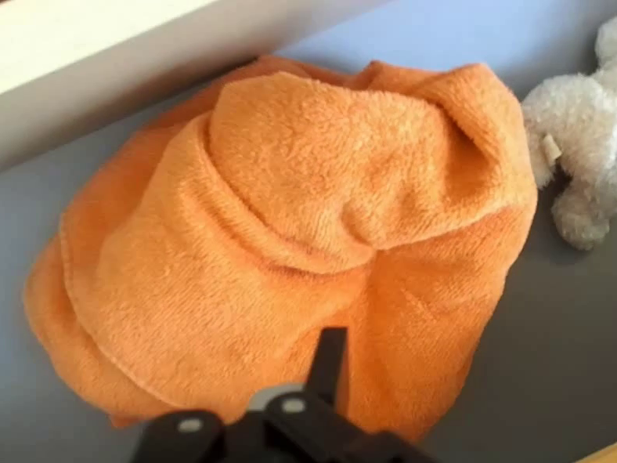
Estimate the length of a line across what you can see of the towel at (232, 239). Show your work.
True span ~ 23.2 cm
Edge pixels: (58, 230), (516, 256)
Span in pixels = sqrt((516 - 58)**2 + (256 - 230)**2) = 459 px
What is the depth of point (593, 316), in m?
0.439
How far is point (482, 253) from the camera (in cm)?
26.0
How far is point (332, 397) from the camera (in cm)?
12.6
